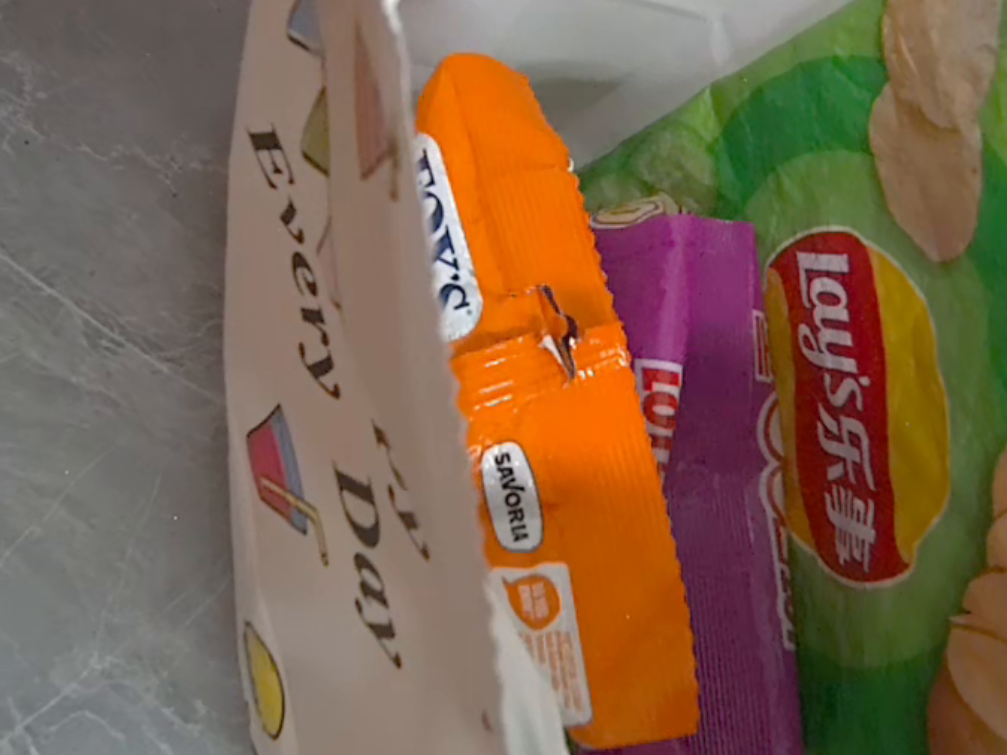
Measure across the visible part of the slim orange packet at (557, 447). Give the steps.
Physical size ≈ 13.4 cm
Edge pixels: (470, 56), (623, 744)
Size in the image = √((623 - 470)² + (744 - 56)²) = 705 px
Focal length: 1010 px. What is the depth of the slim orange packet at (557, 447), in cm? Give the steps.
Distance from the camera = focal length × physical size / size in the image = 1010 × 13.4 / 705 = 19.2 cm
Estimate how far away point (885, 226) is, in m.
0.228
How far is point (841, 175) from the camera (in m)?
0.238
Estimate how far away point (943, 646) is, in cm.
21.5
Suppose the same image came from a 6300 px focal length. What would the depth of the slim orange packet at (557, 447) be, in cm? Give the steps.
Distance from the camera = focal length × physical size / size in the image = 6300 × 13.4 / 705 = 119.7 cm
